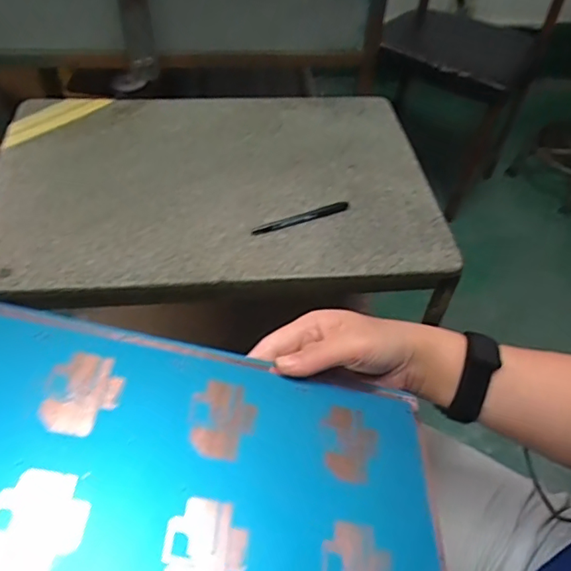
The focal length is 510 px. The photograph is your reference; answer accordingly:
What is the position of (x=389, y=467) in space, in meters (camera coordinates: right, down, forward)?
(0.071, 0.123, 0.345)

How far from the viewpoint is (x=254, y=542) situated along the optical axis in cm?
28.3

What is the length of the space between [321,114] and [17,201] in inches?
18.30

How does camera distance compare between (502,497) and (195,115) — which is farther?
(195,115)

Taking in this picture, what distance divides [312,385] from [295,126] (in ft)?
1.775

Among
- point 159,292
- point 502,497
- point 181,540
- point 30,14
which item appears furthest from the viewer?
point 30,14

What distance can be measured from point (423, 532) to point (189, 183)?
0.534 metres

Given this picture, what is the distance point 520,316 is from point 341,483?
1.146m

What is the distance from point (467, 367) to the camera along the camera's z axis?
1.241 feet

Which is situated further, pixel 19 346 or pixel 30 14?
pixel 30 14

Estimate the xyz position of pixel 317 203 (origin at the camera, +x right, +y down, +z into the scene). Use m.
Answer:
(0.043, -0.111, 0.686)

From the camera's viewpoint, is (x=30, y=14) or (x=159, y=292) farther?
(x=30, y=14)

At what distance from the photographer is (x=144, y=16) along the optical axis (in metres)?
0.732

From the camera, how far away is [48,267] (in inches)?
23.18

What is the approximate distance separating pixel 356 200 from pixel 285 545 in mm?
494

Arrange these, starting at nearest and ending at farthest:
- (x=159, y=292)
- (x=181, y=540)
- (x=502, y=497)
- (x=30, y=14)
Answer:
(x=181, y=540) → (x=502, y=497) → (x=159, y=292) → (x=30, y=14)

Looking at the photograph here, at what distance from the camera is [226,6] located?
35.66 inches

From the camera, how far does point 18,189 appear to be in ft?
2.207

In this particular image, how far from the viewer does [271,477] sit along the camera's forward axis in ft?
1.018

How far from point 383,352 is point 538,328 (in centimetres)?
113.2

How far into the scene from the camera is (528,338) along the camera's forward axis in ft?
4.428

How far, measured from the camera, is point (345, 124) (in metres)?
0.792

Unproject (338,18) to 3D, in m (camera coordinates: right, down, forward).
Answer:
(0.082, -0.413, 0.787)
